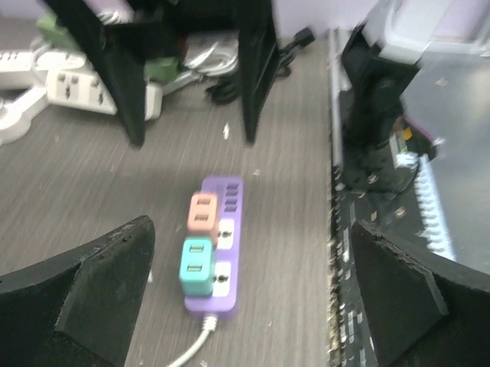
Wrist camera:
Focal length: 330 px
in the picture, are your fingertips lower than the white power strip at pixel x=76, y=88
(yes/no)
Yes.
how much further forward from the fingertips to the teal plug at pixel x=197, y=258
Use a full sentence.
The gripper's remaining advance to be level with the teal plug at pixel x=197, y=258 is 0.053m.
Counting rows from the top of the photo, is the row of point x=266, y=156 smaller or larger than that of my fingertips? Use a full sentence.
The row number is smaller for point x=266, y=156.
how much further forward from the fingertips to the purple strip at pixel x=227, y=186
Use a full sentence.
The gripper's remaining advance to be level with the purple strip at pixel x=227, y=186 is 0.167m.
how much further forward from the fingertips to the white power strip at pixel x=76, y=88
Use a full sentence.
The gripper's remaining advance to be level with the white power strip at pixel x=76, y=88 is 0.326m.
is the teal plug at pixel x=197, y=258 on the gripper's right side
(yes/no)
no
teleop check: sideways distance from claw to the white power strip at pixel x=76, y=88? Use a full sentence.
With respect to the gripper tips, the lateral displacement of the white power strip at pixel x=76, y=88 is 0.257m left.
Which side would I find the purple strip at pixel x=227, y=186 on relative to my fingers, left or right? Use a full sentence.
Relative to the end effector, the purple strip at pixel x=227, y=186 falls on the left.
